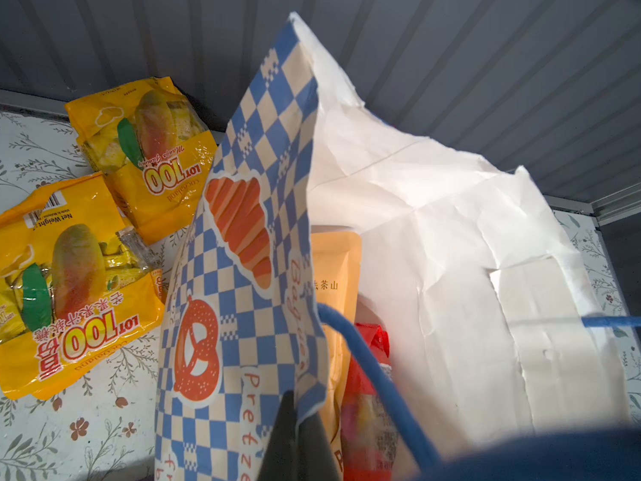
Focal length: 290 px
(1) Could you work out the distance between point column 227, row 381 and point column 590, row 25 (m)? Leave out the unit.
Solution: 0.467
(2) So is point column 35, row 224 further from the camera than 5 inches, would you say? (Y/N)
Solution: Y
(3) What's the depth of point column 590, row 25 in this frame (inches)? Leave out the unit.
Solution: 12.9
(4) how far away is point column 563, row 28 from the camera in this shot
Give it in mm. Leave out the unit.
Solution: 329
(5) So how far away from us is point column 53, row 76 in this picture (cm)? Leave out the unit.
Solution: 34.7
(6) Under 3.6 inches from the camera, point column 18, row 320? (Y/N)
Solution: N
